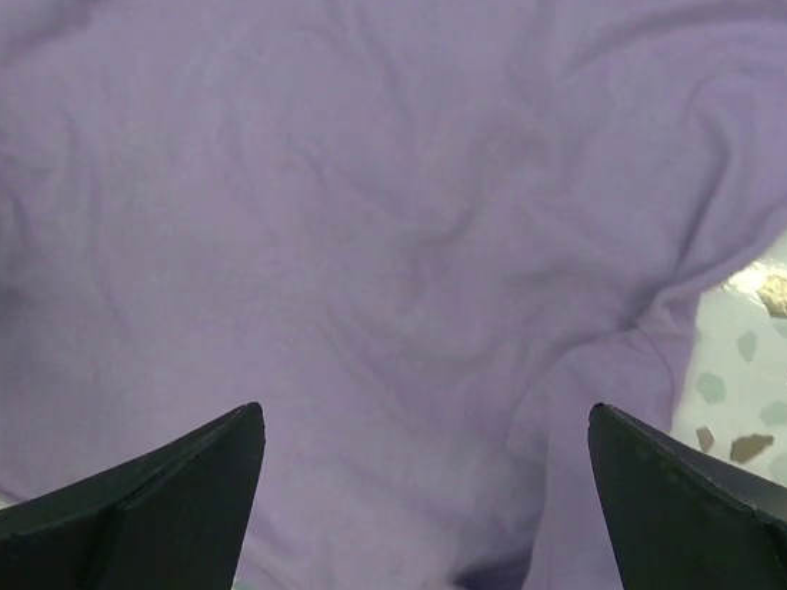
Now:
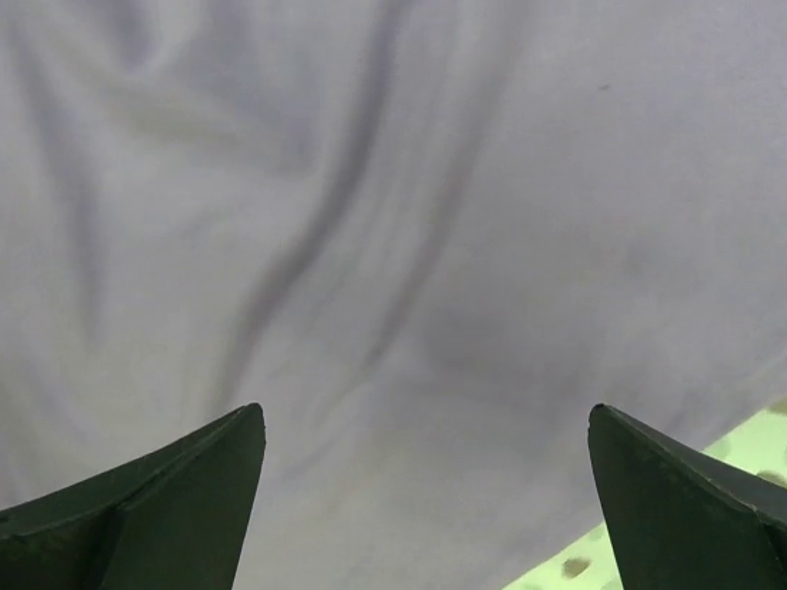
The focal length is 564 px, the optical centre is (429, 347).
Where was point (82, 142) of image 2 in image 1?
[257, 17]
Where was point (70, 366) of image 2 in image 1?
[219, 194]
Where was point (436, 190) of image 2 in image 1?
[513, 44]
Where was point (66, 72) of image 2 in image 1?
out of view
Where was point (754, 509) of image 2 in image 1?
on the gripper
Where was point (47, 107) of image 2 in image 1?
out of view
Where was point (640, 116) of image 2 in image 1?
out of view
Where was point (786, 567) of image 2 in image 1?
on the gripper
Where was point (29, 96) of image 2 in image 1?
out of view
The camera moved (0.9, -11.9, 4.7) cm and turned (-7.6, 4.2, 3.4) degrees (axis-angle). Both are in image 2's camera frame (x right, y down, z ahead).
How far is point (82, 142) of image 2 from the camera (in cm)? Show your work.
Same point in image 1: (257, 17)
Lens distortion: small
With the camera's turn undone = (257, 17) rotated by (7.6, -4.2, -3.4) degrees = (167, -90)
Parallax in y = -90 - 142 = -232 px
Pixels from centre = -90 - 347 = -437 px
Depth = (focal length * move down - pixels from centre * move ahead) / parallax = (564 * (-11.9) - (-437) * 4.7) / (-232) = (-6711.6 - (-2053.9)) / (-232) = -4657.7 / (-232) = 20.1 cm
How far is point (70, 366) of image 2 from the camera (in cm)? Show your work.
Same point in image 1: (219, 194)
Lens distortion: small
With the camera's turn undone = (219, 194) rotated by (7.6, -4.2, -3.4) degrees = (148, 119)
Parallax in y = 119 - 366 = -247 px
Pixels from centre = 119 - 347 = -228 px
Depth = (focal length * move down - pixels from centre * move ahead) / parallax = (564 * (-11.9) - (-228) * 4.7) / (-247) = (-6711.6 - (-1071.6)) / (-247) = -5640 / (-247) = 22.8 cm
